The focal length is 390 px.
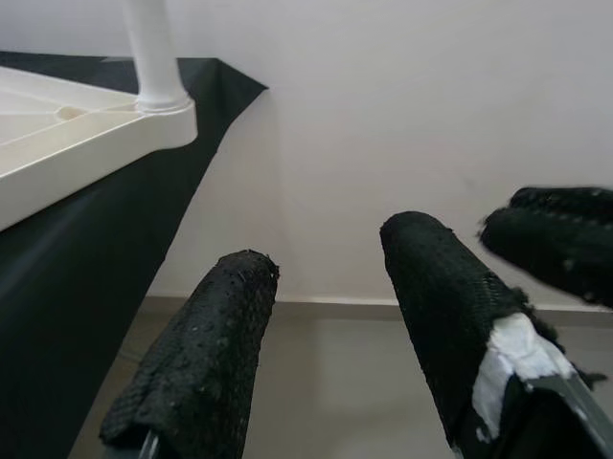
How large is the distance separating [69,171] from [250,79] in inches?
16.57

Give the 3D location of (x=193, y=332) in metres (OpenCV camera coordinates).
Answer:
(-0.019, 0.017, 0.062)

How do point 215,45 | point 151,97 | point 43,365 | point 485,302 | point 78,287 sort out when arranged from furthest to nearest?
point 215,45, point 151,97, point 78,287, point 43,365, point 485,302

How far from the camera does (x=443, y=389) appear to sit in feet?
0.232

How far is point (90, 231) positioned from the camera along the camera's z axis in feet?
0.847

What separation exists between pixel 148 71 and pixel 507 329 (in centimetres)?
33.3

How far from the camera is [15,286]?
0.213 meters

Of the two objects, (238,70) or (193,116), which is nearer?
(193,116)

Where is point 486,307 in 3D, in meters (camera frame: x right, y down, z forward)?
(0.028, 0.013, 0.061)

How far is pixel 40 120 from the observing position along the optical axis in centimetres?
34.5

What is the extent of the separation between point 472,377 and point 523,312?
0.013 m

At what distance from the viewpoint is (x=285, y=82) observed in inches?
25.38

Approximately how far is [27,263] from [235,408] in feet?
0.732

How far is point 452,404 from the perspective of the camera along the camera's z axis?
0.068 meters

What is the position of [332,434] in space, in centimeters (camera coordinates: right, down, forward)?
(4.5, 42.3, 79.2)

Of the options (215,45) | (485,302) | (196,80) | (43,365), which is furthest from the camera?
(215,45)

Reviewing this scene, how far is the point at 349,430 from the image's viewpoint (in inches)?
31.30

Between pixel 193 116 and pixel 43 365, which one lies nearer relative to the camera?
pixel 43 365

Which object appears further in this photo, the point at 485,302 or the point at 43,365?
the point at 43,365

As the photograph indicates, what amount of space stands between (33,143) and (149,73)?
0.335 feet

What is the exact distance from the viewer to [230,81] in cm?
61.1

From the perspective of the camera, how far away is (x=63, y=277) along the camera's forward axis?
0.753ft

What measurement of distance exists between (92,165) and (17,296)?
0.109 meters
